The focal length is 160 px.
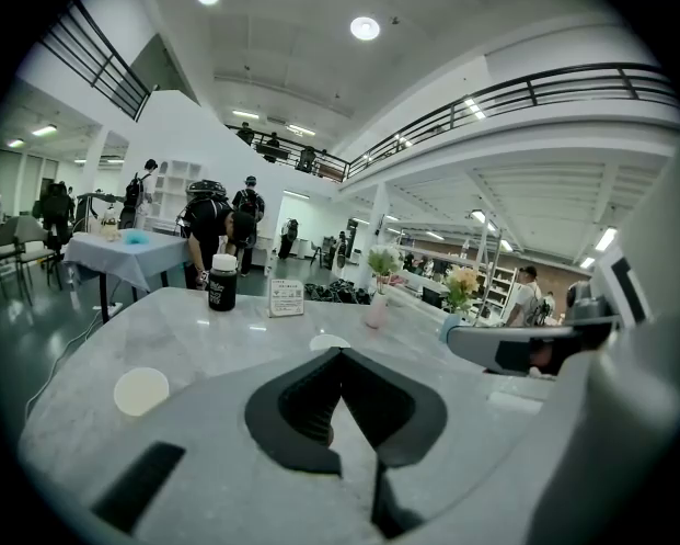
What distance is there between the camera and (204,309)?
39.9 centimetres

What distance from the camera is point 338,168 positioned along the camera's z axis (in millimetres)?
4864

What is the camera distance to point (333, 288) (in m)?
2.822

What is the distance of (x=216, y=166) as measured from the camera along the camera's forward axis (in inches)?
92.10

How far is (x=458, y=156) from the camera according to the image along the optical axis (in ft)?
5.149

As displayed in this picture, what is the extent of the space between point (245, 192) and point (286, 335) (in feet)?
9.322

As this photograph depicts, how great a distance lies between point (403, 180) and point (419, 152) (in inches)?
26.65

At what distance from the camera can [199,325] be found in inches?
13.14

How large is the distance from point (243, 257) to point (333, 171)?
3973 millimetres

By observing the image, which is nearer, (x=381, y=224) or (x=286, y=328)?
(x=286, y=328)

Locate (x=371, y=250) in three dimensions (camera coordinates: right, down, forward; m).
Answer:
(0.106, -0.073, 0.541)

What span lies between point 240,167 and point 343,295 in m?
3.111

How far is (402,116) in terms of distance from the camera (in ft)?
10.318

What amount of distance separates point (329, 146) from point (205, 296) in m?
6.374

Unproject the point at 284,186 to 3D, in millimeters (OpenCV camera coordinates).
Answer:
(-1198, -1822, 3194)

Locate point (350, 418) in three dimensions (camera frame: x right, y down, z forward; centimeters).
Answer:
(1.8, 24.5, 22.8)

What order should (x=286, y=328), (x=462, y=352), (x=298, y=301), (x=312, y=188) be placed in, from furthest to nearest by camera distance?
(x=312, y=188)
(x=298, y=301)
(x=286, y=328)
(x=462, y=352)

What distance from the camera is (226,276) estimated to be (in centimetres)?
41.1

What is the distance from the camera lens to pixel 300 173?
4365mm

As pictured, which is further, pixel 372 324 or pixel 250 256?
pixel 250 256

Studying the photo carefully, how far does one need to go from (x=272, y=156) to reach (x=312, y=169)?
4.235 ft

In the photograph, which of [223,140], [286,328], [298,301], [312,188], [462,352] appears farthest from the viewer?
[312,188]

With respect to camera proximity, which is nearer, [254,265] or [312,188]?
[254,265]
